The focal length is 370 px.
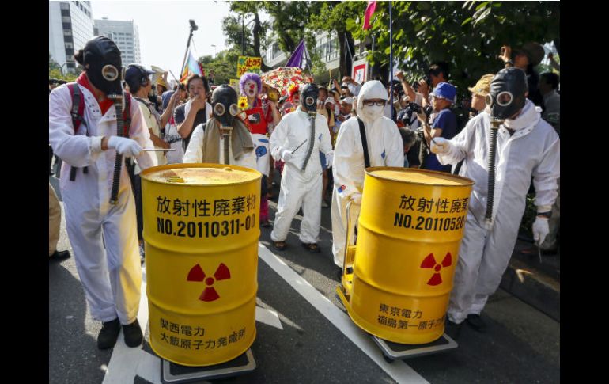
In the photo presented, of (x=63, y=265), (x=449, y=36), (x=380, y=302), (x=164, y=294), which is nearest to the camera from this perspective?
(x=164, y=294)

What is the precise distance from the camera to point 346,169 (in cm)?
350

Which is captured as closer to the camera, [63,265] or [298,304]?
[298,304]

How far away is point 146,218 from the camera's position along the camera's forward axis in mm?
2176

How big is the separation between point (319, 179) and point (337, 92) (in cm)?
421

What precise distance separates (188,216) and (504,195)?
2.29 meters

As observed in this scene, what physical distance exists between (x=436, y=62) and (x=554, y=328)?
3.40 m

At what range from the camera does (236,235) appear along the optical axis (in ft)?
7.06

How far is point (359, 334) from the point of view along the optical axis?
2.86 m

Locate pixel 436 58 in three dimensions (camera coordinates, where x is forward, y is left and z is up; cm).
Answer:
(479, -172, 173)

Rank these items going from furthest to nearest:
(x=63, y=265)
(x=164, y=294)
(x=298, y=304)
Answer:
(x=63, y=265), (x=298, y=304), (x=164, y=294)

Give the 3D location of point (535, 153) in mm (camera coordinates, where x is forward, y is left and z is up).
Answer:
(2752, -1730, 284)

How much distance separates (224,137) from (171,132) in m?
2.01

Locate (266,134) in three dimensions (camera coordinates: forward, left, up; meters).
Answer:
(6.12, 0.64, 0.96)

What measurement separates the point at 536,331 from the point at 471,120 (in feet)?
6.00

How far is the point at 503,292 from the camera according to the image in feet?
12.2

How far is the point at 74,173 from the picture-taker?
7.97ft

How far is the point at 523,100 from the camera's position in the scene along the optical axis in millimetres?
2674

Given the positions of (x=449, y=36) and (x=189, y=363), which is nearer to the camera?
(x=189, y=363)

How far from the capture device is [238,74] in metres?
13.5

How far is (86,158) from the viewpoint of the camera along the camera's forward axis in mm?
2211

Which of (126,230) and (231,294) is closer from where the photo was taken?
(231,294)

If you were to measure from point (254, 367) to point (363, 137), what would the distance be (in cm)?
218
